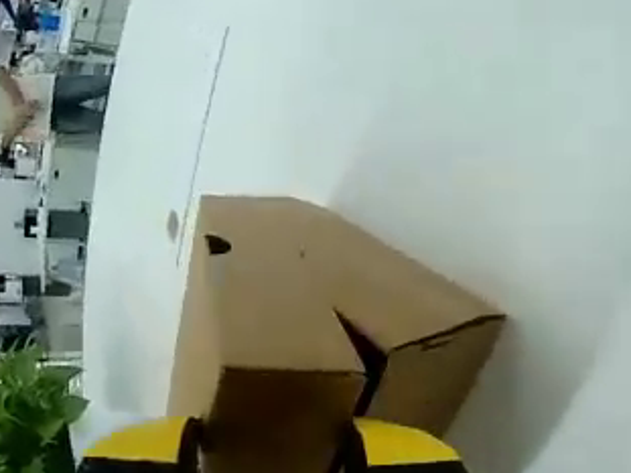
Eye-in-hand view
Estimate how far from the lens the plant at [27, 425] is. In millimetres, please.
about 532 millimeters
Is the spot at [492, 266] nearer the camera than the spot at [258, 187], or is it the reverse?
the spot at [492, 266]
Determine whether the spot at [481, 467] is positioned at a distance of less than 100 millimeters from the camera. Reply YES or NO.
NO
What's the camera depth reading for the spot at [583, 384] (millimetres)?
about 154 millimeters
